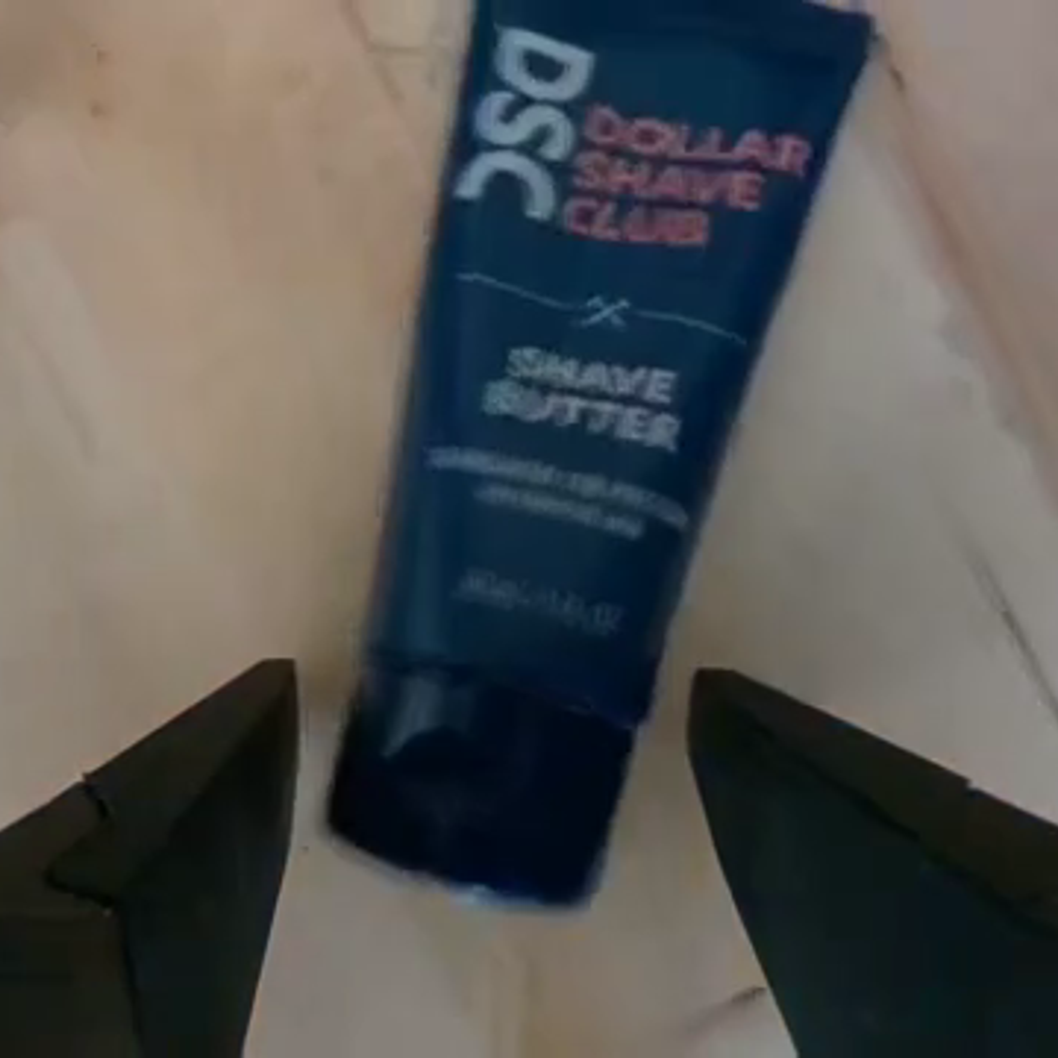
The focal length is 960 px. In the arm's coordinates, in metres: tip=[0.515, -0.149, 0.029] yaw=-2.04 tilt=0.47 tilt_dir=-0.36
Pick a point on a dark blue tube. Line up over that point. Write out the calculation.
Dark blue tube: at (598, 442)
Spot straight below the gripper: (498, 704)
Offset right in the picture ≈ 0.008 m
Offset up in the picture ≈ 0.026 m
Picture right, in the arm's axes = (cos(yaw), sin(yaw)) = (cos(-2.04), sin(-2.04)) = (-0.452, -0.892)
Picture up, in the arm's axes = (-sin(yaw), cos(yaw)) = (0.892, -0.452)
Move = offset right * picture right + offset up * picture up = 0.008 * (-0.452, -0.892) + 0.026 * (0.892, -0.452) = (0.020, -0.019) m
Target = tip + move = (0.515, -0.149) + (0.020, -0.019) = (0.535, -0.168) m
Distance to move = sqrt(0.020^2 + (-0.019)^2) = 0.028 m
Lined up before the move (within 0.02 m)? 0.028 >= 0.02, so no
